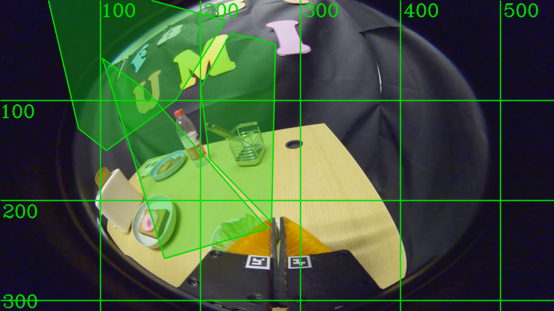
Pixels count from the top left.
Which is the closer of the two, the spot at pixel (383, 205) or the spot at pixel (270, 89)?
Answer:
spot at pixel (383, 205)
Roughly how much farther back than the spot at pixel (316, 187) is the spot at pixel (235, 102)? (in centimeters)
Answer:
35
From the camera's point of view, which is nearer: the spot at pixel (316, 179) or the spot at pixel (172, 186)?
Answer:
spot at pixel (316, 179)
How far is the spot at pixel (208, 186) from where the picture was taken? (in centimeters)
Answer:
35
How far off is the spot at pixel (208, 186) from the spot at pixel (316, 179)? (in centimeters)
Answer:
29
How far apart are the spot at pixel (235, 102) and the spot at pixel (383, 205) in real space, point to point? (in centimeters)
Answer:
74
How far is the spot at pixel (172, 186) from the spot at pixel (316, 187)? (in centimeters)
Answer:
45
